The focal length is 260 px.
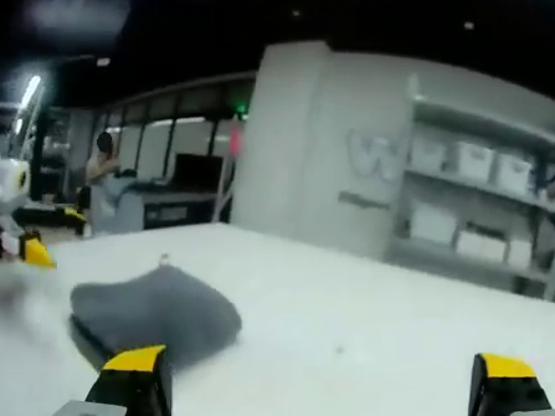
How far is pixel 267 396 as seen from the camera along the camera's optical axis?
8.64 inches

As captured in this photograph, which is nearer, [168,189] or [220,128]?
[168,189]

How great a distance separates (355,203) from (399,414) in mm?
2403

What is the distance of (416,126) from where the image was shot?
217.0cm

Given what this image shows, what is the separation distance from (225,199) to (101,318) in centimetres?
259.9

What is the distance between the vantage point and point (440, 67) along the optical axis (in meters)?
2.084

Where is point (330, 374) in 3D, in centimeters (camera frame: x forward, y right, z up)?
(26.5, 5.9, -19.8)

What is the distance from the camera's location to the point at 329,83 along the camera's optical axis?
8.485 feet

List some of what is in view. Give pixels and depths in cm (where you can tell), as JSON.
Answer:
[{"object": "towel", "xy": [153, 311], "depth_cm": 25.0}, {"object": "person", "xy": [102, 180]}]

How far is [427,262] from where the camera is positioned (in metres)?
2.130

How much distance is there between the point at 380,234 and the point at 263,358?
2.332m

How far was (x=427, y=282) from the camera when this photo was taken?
2.207 ft

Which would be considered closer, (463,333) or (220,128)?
(463,333)

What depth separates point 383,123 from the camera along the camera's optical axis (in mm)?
2372

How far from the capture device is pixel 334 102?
8.426ft

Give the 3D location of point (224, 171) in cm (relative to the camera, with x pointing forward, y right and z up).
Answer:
(272.6, -56.4, 38.2)

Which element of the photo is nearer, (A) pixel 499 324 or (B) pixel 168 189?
(A) pixel 499 324

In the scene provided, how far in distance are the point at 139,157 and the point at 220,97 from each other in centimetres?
205.1
